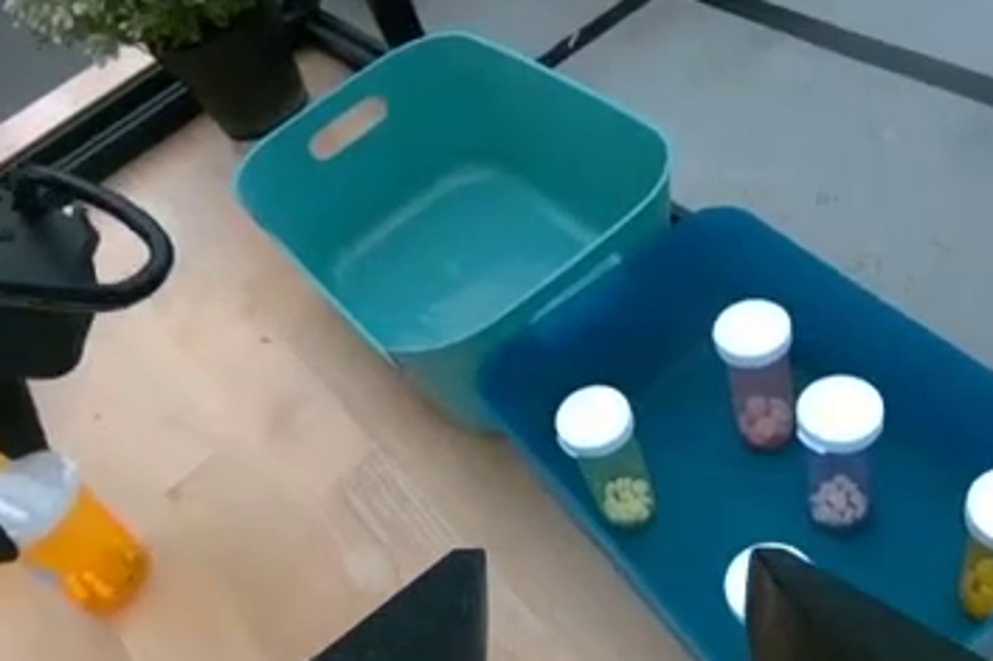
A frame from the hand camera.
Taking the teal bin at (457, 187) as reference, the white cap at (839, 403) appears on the right side in the photo.
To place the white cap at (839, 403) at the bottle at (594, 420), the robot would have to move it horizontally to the left in the image.
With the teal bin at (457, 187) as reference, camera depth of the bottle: closer.
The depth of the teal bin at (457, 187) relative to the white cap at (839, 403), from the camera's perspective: farther.
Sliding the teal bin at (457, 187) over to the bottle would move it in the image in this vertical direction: down.
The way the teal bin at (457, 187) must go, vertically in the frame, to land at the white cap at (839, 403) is down.
